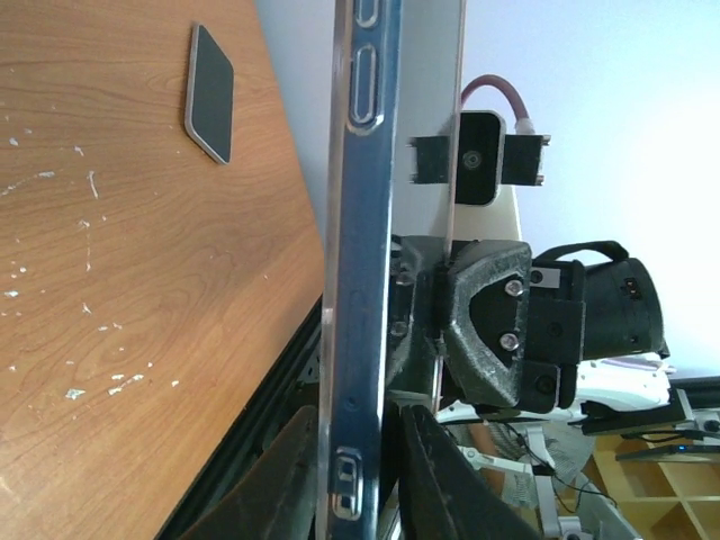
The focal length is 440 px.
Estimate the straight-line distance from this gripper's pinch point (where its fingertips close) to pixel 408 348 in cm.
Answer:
3.2

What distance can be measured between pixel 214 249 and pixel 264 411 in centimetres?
18.4

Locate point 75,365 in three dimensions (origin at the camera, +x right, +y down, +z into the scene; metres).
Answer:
(-0.178, 0.059, 0.276)

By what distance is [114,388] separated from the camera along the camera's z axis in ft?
0.98

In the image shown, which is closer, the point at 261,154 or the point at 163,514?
the point at 163,514

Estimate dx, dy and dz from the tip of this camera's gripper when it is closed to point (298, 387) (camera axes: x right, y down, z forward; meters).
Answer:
(-0.072, 0.108, 0.445)

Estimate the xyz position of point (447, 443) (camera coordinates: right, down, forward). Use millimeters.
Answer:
(16, 30, 77)

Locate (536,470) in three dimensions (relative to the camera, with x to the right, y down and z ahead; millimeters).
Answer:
(335, 372, 815)

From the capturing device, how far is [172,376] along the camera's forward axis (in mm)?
357

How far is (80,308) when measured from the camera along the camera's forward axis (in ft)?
0.94

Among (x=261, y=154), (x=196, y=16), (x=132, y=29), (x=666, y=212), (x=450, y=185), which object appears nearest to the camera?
(x=450, y=185)

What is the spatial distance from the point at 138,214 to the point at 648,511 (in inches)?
178.83

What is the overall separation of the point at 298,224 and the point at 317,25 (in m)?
0.31

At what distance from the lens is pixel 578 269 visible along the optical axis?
0.19 metres

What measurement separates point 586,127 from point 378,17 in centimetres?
69.2

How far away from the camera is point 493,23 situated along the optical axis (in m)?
0.63

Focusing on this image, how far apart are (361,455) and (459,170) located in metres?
0.15

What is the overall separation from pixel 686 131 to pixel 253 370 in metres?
0.68

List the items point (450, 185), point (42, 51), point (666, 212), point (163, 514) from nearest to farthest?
point (450, 185) → point (42, 51) → point (163, 514) → point (666, 212)

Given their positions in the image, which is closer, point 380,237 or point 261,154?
point 380,237

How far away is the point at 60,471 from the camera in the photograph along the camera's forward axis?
25.5 cm

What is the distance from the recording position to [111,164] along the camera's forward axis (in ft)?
1.09

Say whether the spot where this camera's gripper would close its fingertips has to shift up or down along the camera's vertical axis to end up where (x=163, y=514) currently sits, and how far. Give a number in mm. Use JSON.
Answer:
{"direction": "down", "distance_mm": 146}

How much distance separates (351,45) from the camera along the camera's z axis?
0.07 m

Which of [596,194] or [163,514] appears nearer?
[163,514]

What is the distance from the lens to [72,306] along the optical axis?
0.28 metres

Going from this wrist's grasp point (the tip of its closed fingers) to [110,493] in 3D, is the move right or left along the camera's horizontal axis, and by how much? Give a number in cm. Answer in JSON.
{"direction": "left", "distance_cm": 16.2}
